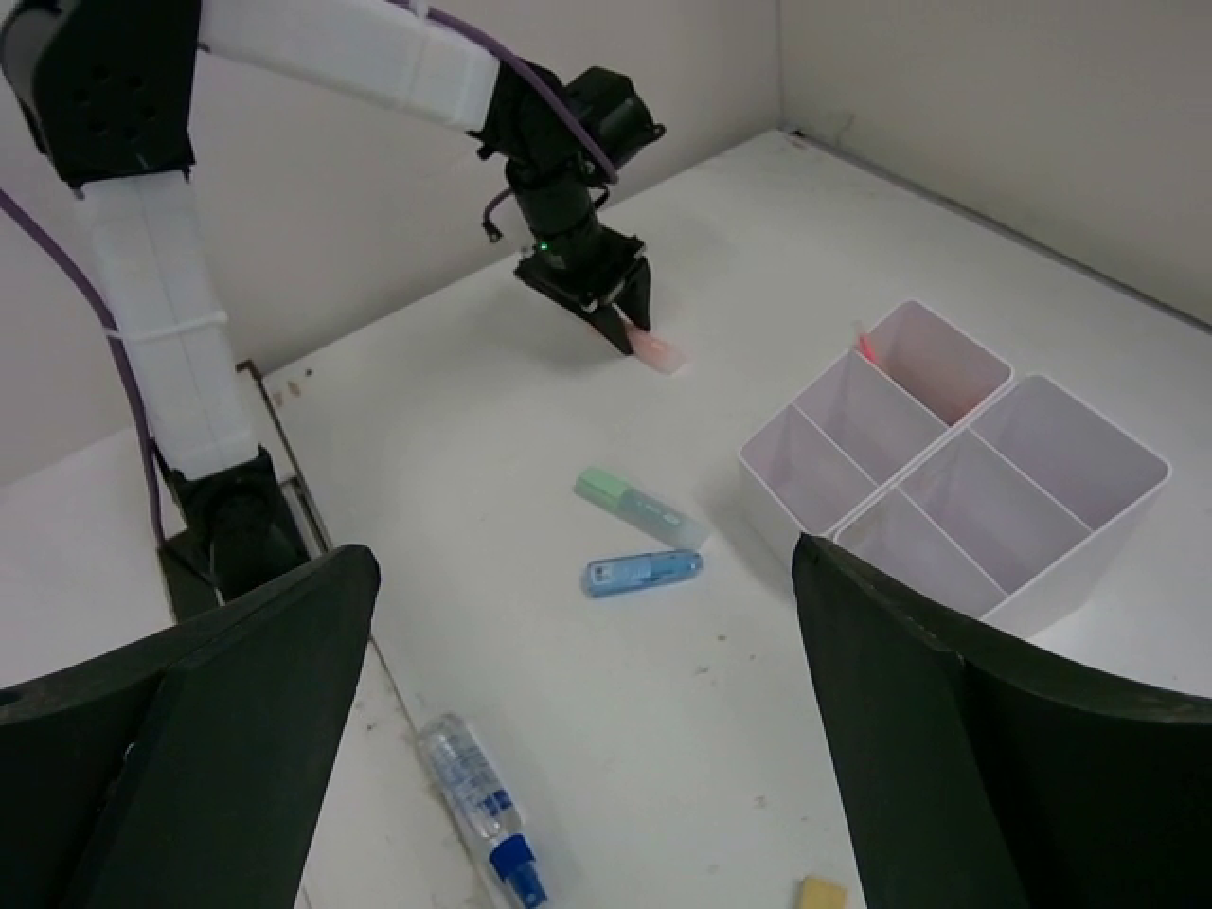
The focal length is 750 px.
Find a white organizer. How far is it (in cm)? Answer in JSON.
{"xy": [981, 491], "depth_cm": 45.7}
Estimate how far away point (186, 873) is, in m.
0.083
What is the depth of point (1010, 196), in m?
0.739
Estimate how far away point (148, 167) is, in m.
0.371
